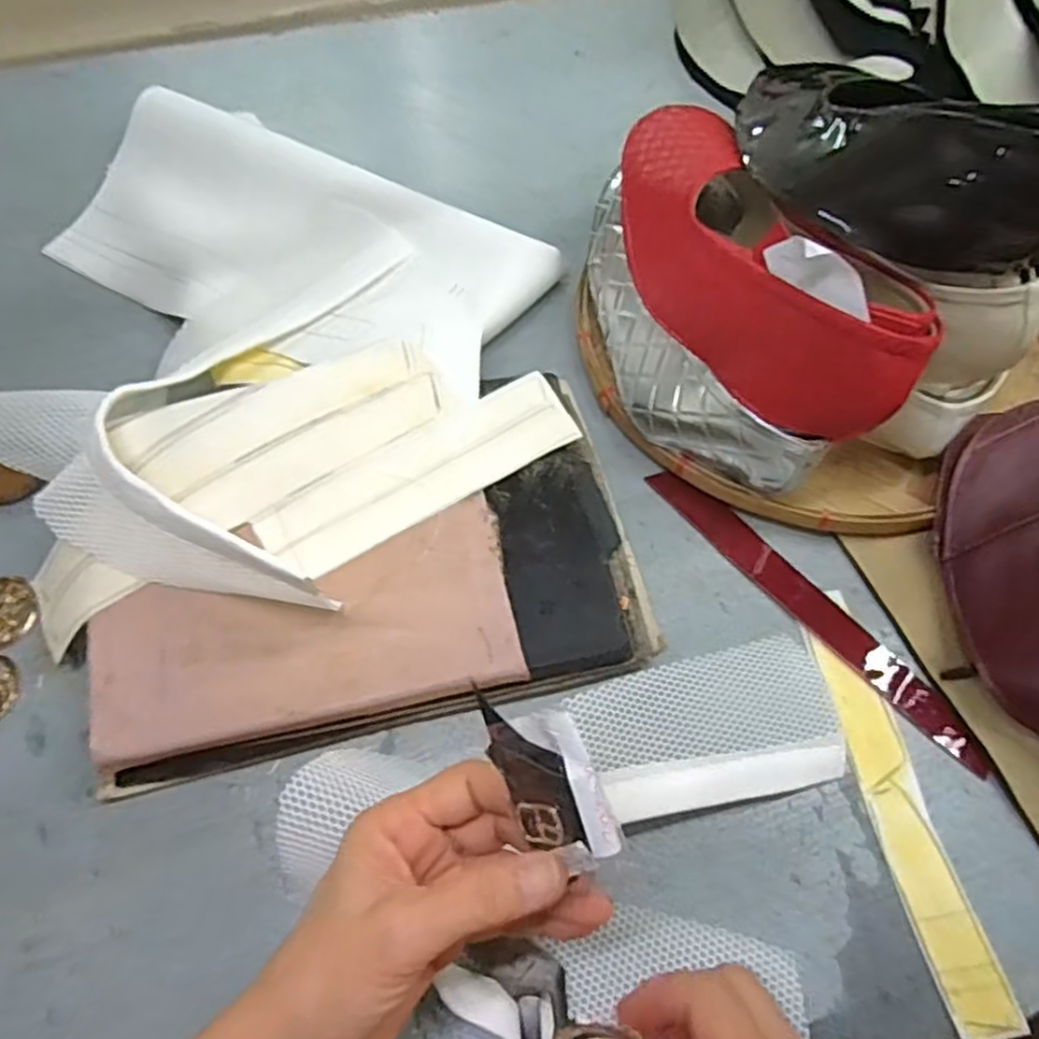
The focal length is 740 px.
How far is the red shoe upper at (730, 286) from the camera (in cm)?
43.3
